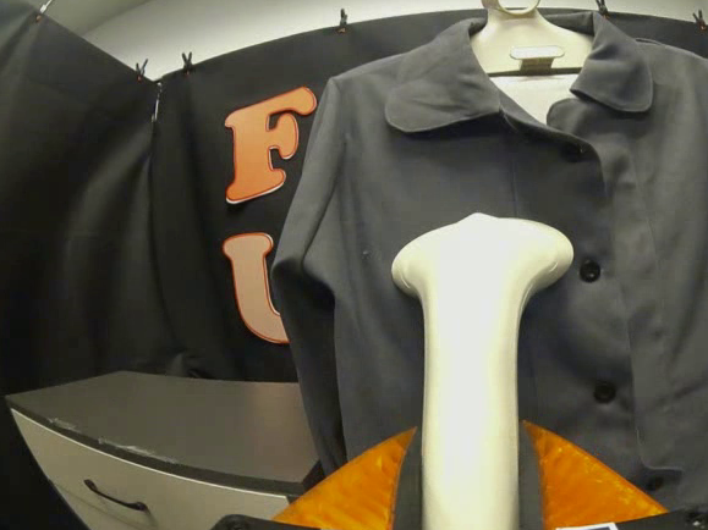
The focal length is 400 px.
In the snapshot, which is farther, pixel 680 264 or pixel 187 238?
pixel 187 238

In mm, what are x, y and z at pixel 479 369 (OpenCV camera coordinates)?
(42, 42, 130)

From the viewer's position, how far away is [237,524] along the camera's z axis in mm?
74

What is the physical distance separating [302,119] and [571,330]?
1005 millimetres

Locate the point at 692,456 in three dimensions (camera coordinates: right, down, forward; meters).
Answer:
(0.239, 0.173, 0.186)

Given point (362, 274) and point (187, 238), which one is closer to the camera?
point (362, 274)

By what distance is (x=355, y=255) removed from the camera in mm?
294

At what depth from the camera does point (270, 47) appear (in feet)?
3.765

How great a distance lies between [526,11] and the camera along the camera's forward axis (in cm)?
31.5

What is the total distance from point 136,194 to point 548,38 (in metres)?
1.225

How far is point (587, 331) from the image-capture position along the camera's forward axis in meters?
0.230

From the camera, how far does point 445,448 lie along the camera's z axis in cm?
11.2

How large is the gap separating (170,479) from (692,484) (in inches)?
17.68

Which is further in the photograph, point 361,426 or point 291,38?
point 291,38

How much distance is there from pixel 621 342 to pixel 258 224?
38.32 inches

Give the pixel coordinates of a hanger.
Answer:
(525, 37)

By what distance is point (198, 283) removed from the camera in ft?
3.704

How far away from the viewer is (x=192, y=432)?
1.270 feet

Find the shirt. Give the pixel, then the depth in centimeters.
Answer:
[692,275], 21.7 centimeters
